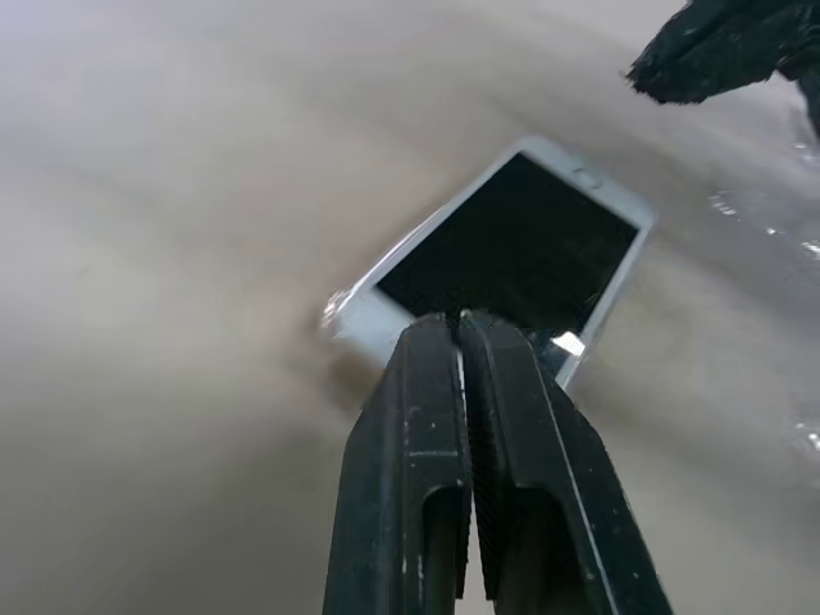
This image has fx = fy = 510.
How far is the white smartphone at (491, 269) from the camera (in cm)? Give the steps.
Actual size ≈ 5.9 cm
Opposite edges: (421, 224), (593, 336)
Apparent size = √((593 - 421)² + (336 - 224)²) = 205 px
Depth = focal length × actual size / apparent size = 510 × 5.9 / 205 = 14.7 cm
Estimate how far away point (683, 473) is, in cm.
13.1
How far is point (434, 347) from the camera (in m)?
0.078
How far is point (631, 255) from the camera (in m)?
0.172
